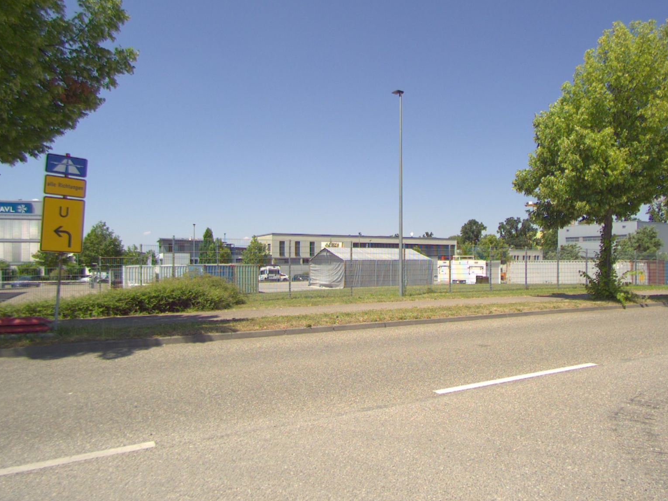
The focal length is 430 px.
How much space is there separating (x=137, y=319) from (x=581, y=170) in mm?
12475

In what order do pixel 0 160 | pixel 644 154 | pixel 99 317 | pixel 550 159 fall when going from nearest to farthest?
1. pixel 0 160
2. pixel 99 317
3. pixel 644 154
4. pixel 550 159

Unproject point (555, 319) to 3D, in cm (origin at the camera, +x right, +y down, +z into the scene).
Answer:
(523, 156, 995)

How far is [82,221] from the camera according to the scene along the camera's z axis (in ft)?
25.9

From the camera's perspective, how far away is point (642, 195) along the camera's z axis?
15.5m

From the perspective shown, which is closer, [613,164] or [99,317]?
[99,317]

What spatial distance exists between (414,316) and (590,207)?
25.7 ft

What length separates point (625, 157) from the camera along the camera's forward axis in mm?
13509

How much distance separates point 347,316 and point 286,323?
142cm

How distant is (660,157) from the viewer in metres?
13.5

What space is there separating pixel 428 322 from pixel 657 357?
4073mm

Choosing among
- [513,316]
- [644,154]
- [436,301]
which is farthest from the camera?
[644,154]

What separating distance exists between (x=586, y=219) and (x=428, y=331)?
430 inches

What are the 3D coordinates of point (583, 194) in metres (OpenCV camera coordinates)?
(7.70, -1.66, 13.08)

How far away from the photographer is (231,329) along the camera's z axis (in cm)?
753

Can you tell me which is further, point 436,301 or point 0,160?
point 436,301

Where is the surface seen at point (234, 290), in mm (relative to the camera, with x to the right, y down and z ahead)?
(-3141, 1227, 13576)

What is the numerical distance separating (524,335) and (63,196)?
8520 millimetres

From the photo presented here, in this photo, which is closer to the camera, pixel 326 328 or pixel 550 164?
pixel 326 328

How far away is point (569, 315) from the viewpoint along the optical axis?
35.2 feet

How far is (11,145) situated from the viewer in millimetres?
7362

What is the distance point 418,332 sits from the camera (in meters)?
8.11

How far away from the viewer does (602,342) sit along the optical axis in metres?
7.50
